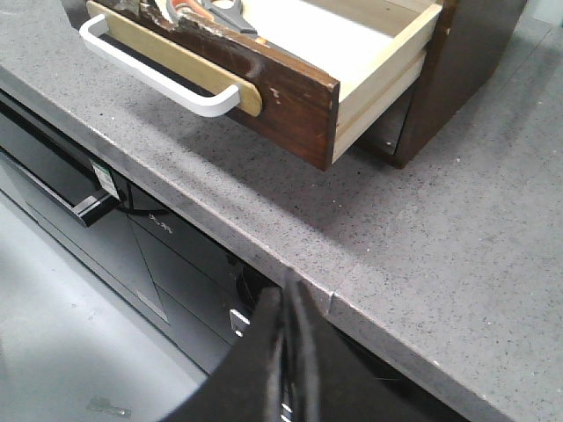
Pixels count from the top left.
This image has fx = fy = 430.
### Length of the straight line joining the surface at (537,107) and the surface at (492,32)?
I get 145mm.

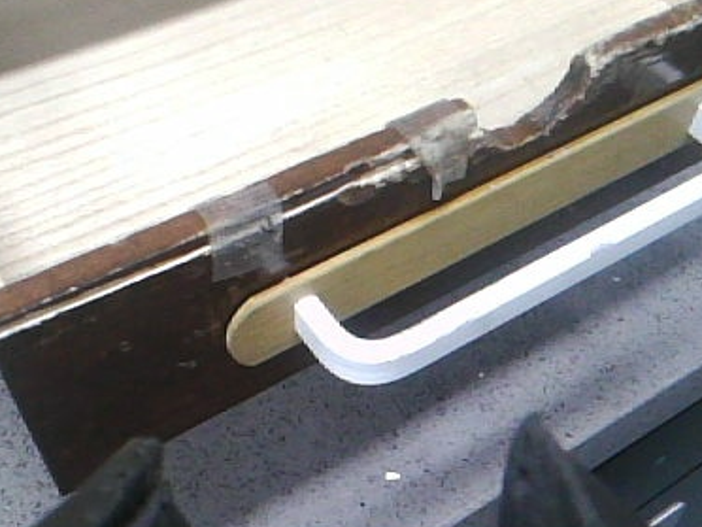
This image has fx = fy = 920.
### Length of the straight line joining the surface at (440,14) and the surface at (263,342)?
I get 207mm.

